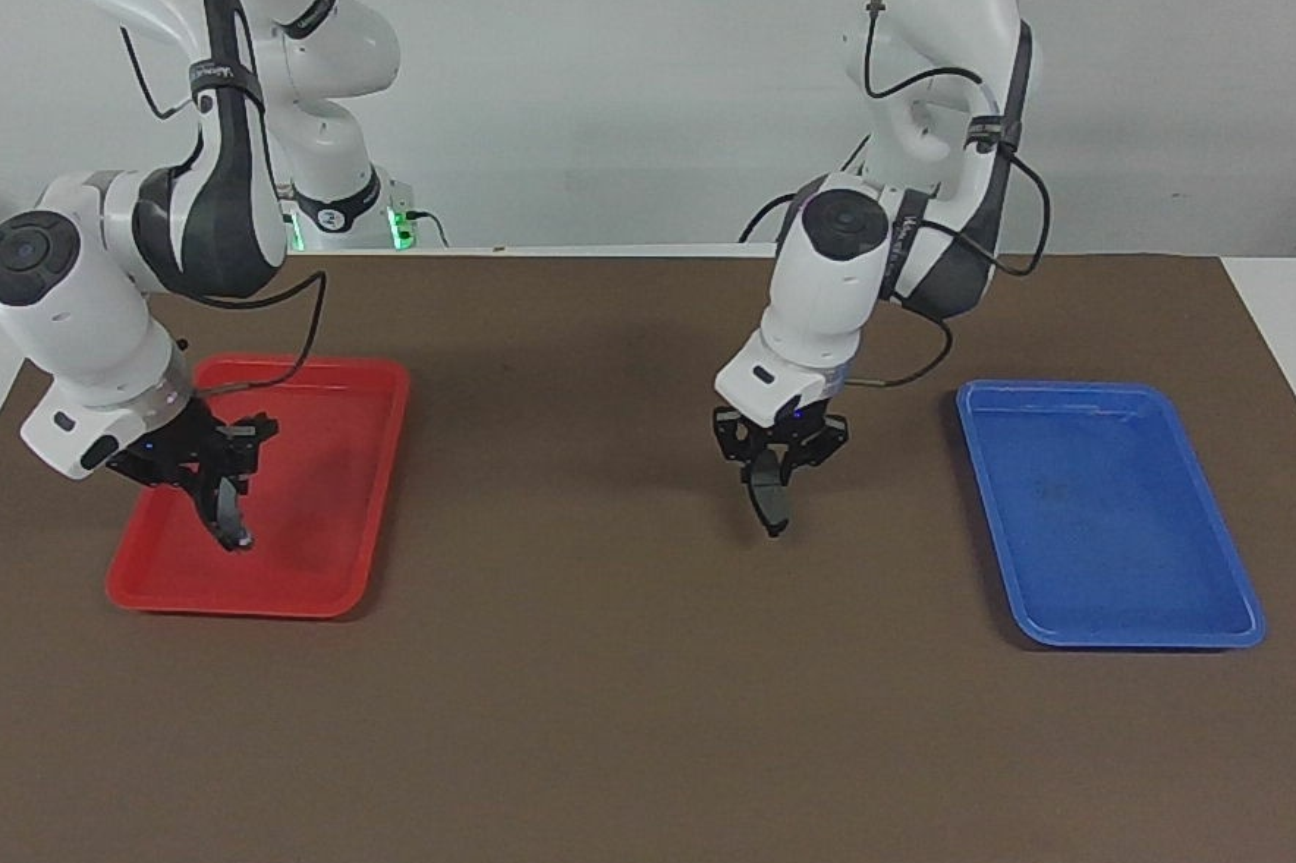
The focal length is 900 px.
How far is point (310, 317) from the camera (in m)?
1.170
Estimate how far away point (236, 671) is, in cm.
89.2
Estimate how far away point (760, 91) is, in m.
1.763
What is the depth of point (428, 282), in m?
1.211
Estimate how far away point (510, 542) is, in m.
0.983
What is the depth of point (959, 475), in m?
1.036
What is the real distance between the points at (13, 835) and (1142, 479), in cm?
121.1
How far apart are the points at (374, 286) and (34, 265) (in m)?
0.620
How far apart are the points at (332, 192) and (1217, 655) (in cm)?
120.3
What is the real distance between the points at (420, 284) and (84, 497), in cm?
47.2
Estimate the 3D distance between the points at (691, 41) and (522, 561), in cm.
113.4
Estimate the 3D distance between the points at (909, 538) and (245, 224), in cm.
73.4
